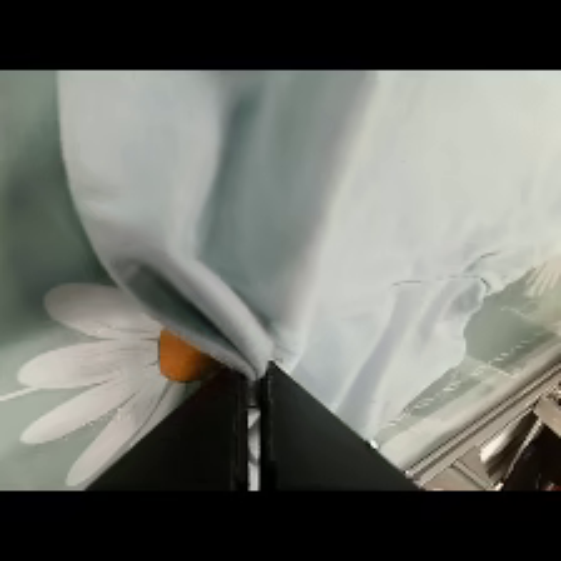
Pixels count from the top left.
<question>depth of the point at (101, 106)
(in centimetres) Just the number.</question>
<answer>12.3</answer>
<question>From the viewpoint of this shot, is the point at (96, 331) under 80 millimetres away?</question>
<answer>No.</answer>
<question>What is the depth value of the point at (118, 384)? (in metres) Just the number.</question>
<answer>0.178</answer>
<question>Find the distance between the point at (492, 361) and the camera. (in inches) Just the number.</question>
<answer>17.1</answer>
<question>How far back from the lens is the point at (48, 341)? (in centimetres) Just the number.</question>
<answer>15.2</answer>
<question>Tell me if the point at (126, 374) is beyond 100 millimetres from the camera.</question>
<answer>Yes.</answer>
